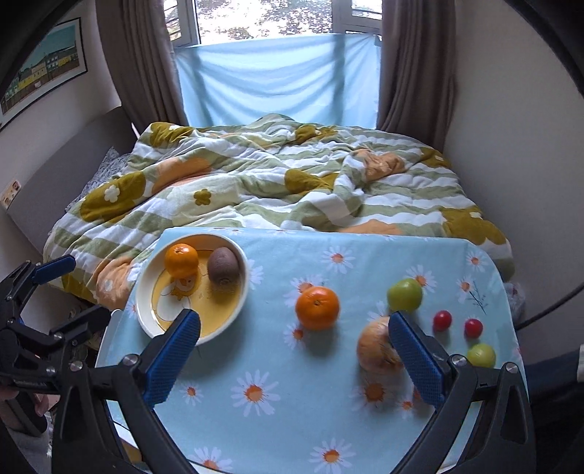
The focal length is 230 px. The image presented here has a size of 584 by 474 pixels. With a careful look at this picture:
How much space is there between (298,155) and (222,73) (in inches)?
34.81

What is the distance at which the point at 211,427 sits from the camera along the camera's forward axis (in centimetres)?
20.7

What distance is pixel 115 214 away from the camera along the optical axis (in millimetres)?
703

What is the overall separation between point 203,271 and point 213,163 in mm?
667

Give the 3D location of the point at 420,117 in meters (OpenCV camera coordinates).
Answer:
(0.799, -0.825, 1.052)

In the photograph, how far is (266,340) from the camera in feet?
0.941

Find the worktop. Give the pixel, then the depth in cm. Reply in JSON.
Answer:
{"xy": [263, 350], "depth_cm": 27.8}

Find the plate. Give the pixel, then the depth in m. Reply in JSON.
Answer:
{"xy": [146, 314], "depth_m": 0.288}

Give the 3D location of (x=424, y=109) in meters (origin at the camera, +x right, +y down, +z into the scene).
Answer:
(0.814, -0.863, 1.005)

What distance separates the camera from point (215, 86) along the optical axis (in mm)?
1148

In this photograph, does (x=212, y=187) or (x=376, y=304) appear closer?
(x=376, y=304)

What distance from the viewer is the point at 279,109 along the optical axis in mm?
1284

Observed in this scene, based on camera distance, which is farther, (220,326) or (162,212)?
(162,212)

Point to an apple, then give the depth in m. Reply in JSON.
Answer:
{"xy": [404, 295], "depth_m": 0.270}

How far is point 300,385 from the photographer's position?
246mm

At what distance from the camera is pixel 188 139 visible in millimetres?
836

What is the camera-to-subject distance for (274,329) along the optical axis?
0.297 metres

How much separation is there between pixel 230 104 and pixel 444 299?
1589 millimetres

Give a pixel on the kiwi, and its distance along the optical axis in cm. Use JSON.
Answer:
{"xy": [223, 264], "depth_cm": 31.8}

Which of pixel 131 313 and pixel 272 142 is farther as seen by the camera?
pixel 272 142

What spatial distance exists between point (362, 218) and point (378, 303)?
1.363 feet
